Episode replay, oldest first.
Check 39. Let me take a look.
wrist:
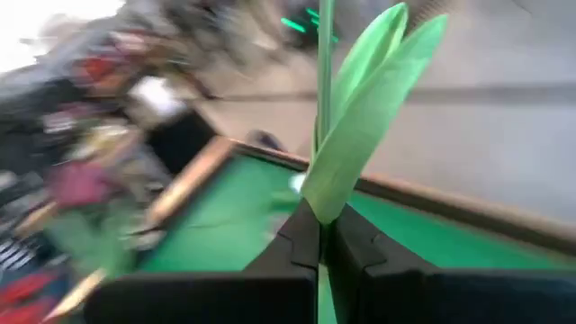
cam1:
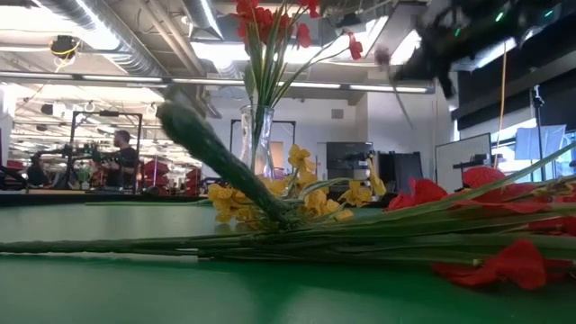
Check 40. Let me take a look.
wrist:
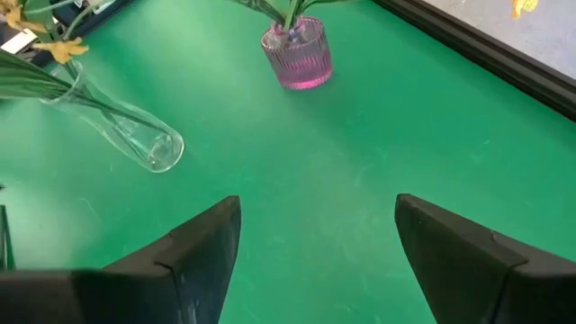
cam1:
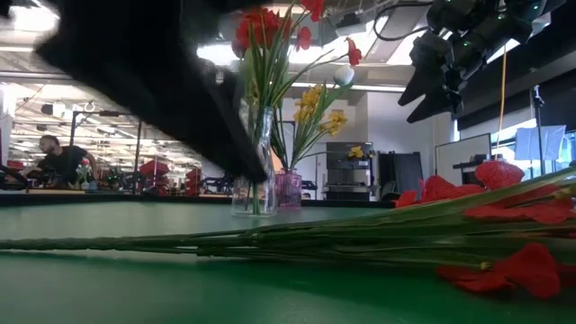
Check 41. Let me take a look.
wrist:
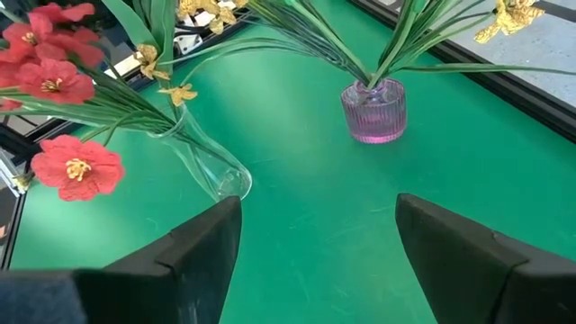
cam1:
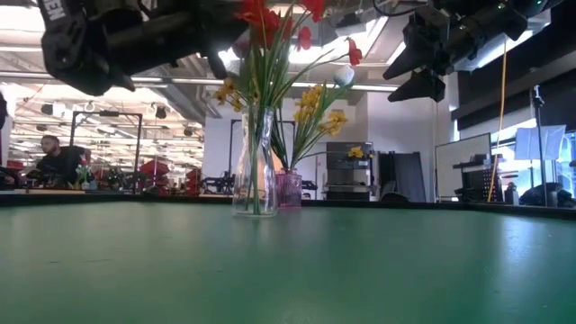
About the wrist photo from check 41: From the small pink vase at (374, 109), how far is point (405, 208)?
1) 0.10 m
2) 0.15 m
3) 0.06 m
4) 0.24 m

4

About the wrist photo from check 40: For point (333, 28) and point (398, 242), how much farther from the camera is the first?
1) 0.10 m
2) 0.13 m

2

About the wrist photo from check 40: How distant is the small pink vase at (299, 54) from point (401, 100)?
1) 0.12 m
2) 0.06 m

1

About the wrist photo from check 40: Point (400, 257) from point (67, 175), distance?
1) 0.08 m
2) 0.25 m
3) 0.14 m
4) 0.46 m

4

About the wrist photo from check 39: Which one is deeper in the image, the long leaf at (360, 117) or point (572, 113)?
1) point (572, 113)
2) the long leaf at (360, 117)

1

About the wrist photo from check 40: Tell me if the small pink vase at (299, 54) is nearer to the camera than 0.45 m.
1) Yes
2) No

1

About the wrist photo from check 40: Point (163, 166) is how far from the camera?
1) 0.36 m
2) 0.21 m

1

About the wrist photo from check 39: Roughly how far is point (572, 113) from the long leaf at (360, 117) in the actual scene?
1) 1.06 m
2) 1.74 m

2

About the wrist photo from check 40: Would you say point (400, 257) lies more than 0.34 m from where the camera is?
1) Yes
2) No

2

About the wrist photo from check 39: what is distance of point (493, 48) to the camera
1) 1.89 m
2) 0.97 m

1

